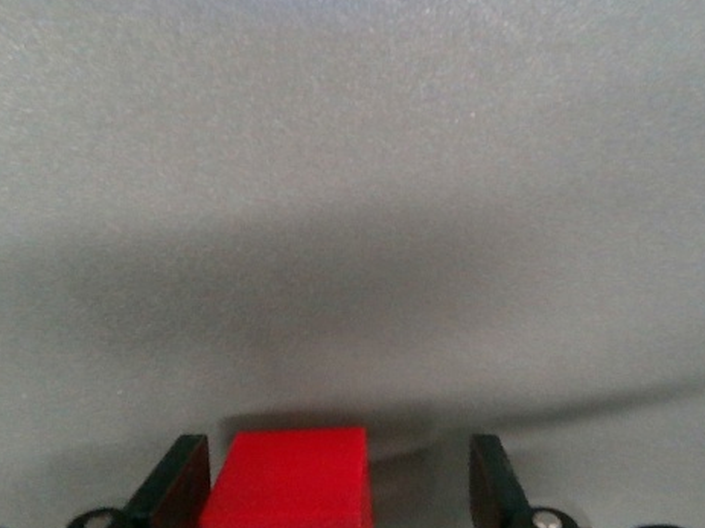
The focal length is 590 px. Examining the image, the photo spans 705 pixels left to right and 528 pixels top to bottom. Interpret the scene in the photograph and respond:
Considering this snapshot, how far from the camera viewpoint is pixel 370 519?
6.04 inches

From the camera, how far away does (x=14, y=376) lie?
15.6cm

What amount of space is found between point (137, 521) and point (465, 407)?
0.082 meters

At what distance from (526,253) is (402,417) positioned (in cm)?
5.3

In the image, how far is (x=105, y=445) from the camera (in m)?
0.160

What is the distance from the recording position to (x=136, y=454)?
16.1 centimetres

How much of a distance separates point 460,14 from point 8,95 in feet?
0.351

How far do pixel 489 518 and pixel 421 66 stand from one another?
0.102 m

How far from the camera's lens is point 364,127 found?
138 millimetres

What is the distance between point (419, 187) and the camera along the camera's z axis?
14.1 cm

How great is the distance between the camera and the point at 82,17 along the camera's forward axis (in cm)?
13.4

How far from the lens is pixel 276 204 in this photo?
0.470ft

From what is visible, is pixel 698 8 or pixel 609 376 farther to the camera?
pixel 609 376

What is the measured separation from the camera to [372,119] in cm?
13.8

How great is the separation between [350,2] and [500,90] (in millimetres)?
40

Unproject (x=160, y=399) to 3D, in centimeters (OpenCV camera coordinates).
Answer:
(-5.1, 3.6, 15.6)

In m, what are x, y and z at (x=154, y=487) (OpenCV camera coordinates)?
(-0.043, 0.049, 0.129)

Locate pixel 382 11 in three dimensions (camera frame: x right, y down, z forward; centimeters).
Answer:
(0.7, -5.7, 13.2)
